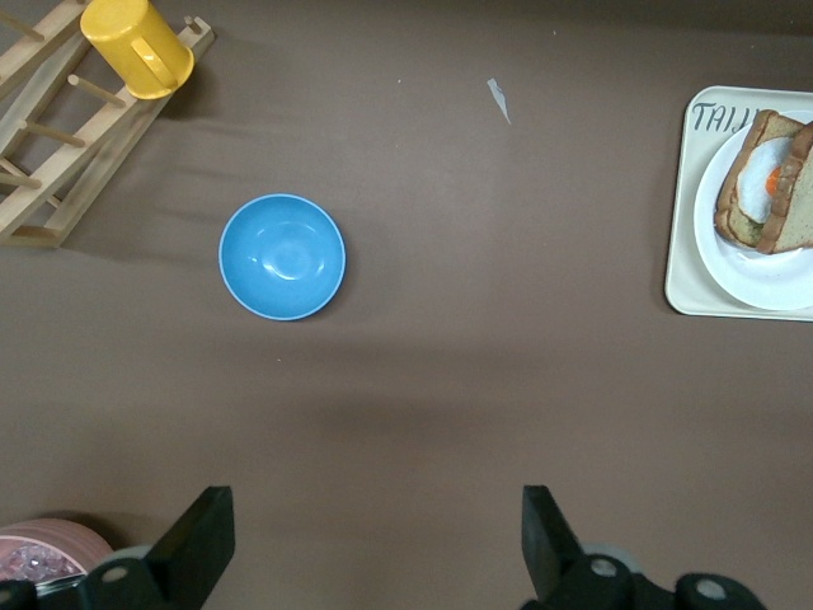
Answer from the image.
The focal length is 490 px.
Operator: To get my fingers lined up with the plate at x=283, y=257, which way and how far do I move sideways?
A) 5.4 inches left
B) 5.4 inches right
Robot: A
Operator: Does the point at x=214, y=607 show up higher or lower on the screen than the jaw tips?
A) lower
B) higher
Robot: A
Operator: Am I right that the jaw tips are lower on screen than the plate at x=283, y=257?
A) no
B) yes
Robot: B
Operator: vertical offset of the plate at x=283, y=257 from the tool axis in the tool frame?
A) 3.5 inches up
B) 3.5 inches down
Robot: A
